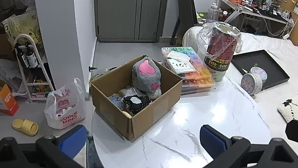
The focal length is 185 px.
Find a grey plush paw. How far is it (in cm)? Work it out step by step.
Location: (146, 76)
Opposite edges: (136, 87), (159, 70)
Span in the image = √((159 − 136)² + (87 − 70)²) = 29 px
Real span ≈ 8.3 cm
Depth = focal length × real span ÷ span in the image = 185 × 8.3 ÷ 29 = 52.9 cm
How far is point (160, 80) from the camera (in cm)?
56.3
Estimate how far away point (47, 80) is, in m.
1.248
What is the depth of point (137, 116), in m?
0.402
